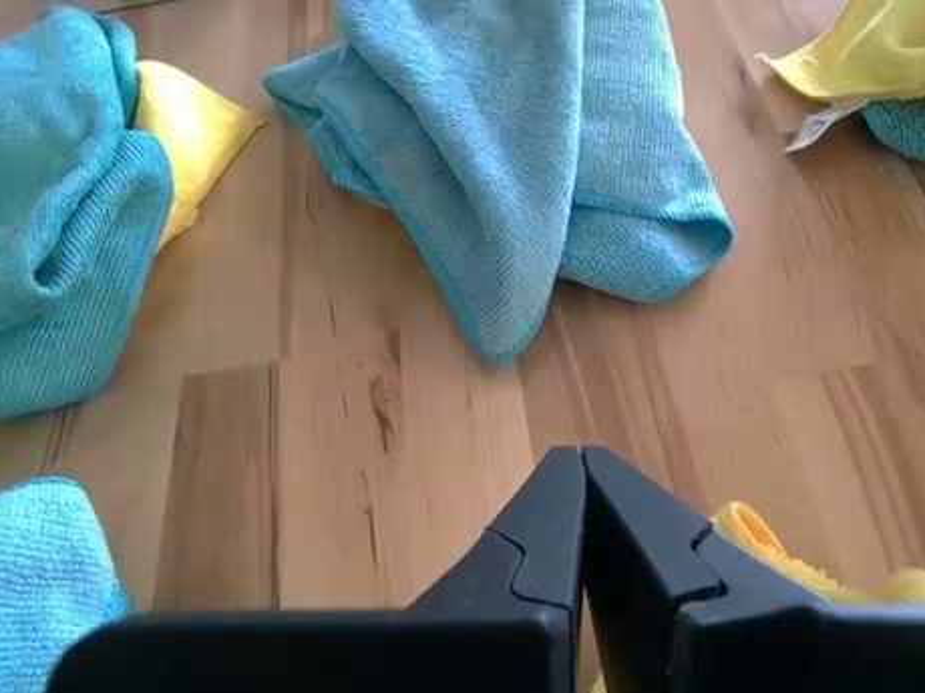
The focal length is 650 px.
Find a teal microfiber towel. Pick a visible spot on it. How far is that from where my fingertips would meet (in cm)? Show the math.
Where the fingertips would meet: at (587, 474), depth ≈ 10.9 cm
Teal microfiber towel: at (487, 111), depth ≈ 24.1 cm
Ahead = object depth − fingertip depth = 24.1 − 10.9 = 13.2 cm
Right of the fingertips ≈ -2.4 cm
Down from the fingertips ≈ -11.2 cm
Distance = √(ahead² + right² + down²) = √(13.2² + (-2.4)² + (-11.2)²) = 17.5 cm
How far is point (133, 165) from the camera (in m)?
0.26
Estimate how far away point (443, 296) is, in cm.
26.4
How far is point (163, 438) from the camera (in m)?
0.24
